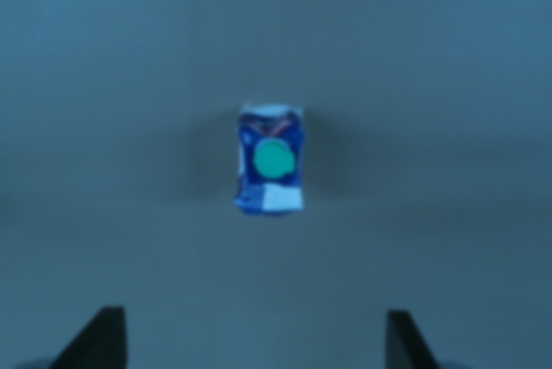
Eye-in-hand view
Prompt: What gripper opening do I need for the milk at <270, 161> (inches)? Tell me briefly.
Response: 2.0 in

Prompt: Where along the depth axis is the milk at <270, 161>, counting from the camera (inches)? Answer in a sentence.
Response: It's about 14.8 in away.

